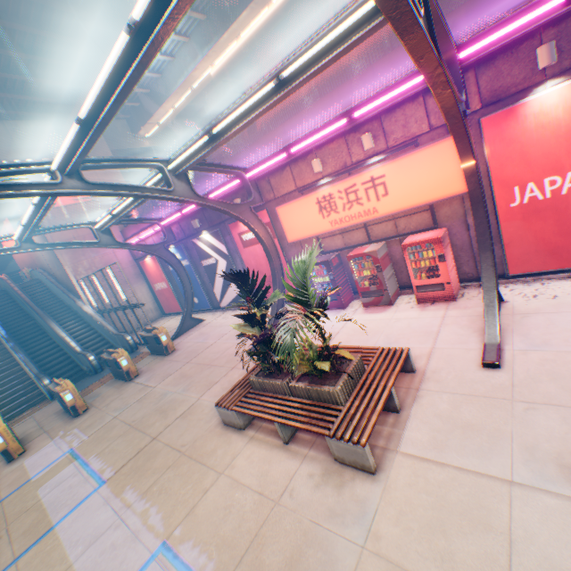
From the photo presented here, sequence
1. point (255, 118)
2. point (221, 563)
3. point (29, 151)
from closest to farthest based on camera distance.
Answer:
point (221, 563) < point (255, 118) < point (29, 151)

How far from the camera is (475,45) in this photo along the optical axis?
6074mm

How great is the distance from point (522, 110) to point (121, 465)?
12.9 metres

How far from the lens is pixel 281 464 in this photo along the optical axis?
5.31 m

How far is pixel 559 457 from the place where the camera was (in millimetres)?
3785

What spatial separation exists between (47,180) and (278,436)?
8.03 metres

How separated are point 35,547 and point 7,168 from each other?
7.64 m

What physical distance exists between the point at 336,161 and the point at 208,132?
14.8 feet

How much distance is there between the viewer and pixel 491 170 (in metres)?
7.51

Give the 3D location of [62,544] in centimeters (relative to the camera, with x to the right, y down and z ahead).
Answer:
(-425, 493, 543)

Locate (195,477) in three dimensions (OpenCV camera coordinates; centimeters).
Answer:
(-181, 388, 577)

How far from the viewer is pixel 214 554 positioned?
4234mm

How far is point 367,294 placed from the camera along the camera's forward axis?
10172mm

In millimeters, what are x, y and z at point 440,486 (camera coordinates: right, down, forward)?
(2157, 2804, 3979)

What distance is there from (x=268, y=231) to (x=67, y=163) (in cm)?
663

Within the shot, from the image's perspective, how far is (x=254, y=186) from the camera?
37.2ft

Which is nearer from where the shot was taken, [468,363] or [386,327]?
[468,363]

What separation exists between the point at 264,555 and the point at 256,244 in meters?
11.2

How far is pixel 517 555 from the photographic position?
308 centimetres

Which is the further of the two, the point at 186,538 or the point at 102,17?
the point at 102,17

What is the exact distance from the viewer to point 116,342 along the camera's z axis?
17.1 m

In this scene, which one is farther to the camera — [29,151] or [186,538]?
[29,151]

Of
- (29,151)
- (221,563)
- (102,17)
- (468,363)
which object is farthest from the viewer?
(29,151)
